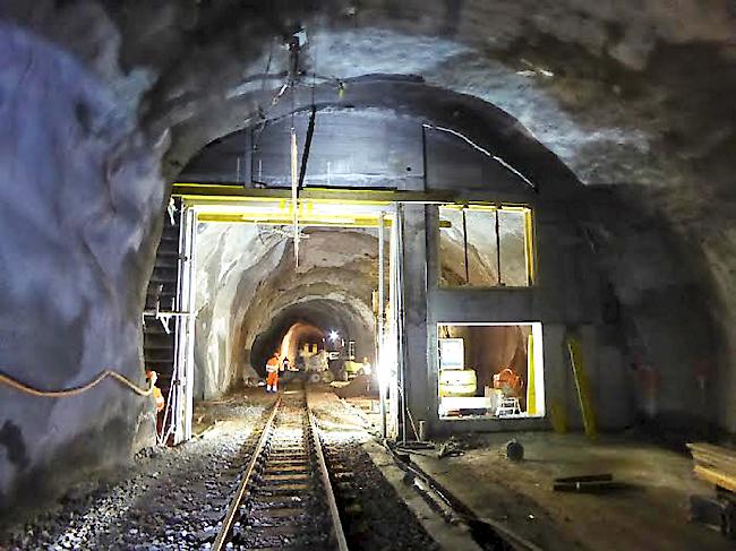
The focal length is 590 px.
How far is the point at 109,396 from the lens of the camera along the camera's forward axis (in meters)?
7.29

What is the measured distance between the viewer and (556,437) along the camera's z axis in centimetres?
1015

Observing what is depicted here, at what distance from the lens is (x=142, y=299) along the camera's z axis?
8.87 meters

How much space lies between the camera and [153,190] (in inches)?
340

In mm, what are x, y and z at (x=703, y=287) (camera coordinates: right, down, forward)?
(5276, 196, 9242)

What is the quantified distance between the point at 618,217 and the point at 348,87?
17.2 feet

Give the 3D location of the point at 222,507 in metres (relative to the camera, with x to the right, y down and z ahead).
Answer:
(-1.49, 2.37, 6.01)

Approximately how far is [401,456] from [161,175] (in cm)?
547

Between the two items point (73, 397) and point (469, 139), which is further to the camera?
point (469, 139)

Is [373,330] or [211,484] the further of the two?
[373,330]

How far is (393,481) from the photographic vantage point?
277 inches

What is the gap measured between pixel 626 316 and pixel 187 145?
8295mm

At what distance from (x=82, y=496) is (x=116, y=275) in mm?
2870

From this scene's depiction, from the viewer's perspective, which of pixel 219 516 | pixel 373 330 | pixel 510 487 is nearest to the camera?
pixel 219 516

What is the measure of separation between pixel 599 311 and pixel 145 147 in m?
8.36

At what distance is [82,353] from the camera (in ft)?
21.3

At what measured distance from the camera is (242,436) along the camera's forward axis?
35.3 feet

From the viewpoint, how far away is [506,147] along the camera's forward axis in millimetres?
11133

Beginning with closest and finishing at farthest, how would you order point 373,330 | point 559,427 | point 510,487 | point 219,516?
point 219,516
point 510,487
point 559,427
point 373,330

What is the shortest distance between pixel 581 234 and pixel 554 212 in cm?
68

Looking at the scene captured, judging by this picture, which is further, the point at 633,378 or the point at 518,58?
the point at 633,378

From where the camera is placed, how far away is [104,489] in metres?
6.55

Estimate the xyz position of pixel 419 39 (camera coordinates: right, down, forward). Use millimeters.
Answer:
(633, -2909, 7230)
